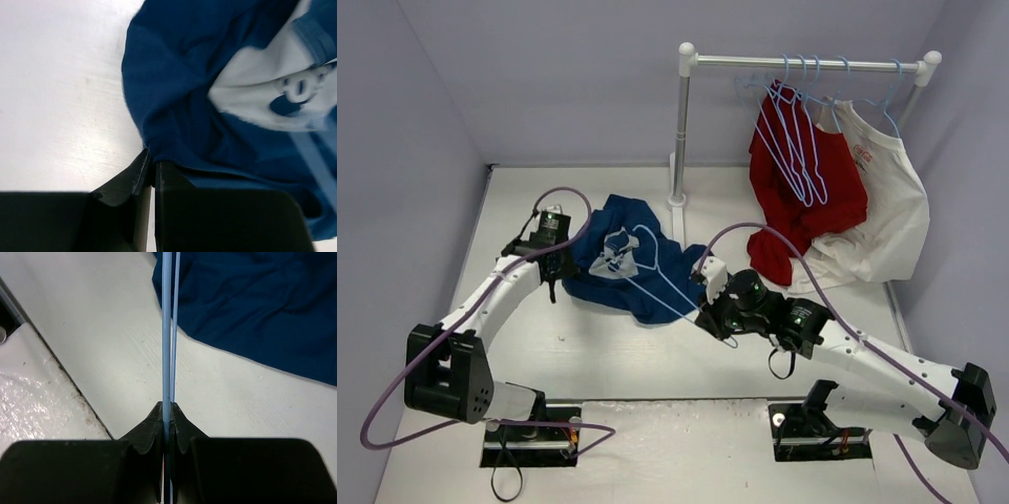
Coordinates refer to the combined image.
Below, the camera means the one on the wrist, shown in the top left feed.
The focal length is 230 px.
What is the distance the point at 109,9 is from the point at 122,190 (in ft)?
0.609

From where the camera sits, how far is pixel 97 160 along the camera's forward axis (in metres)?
0.242

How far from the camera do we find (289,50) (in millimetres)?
180

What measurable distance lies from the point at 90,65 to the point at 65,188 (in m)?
0.141

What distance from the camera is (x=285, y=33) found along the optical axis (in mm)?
181

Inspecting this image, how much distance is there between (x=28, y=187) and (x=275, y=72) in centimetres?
27.9

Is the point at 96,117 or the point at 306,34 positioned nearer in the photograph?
the point at 306,34

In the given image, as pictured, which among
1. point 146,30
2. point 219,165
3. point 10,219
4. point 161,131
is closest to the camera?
point 10,219

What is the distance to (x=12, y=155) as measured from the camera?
23.7cm

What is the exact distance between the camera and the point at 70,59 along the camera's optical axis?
0.215 meters

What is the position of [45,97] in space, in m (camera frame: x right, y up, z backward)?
(-0.125, 0.029, -0.223)

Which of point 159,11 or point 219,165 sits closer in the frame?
point 159,11

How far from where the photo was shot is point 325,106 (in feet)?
0.664

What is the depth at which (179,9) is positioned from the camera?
0.622 feet

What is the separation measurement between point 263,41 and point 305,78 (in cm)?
4.8

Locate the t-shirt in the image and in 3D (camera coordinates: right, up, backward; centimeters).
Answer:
[187, 90], at (1.5, 2.9, -18.5)

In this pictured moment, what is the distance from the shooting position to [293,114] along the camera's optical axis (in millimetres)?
207

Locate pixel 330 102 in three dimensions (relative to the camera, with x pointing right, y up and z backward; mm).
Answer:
(144, 21, -201)
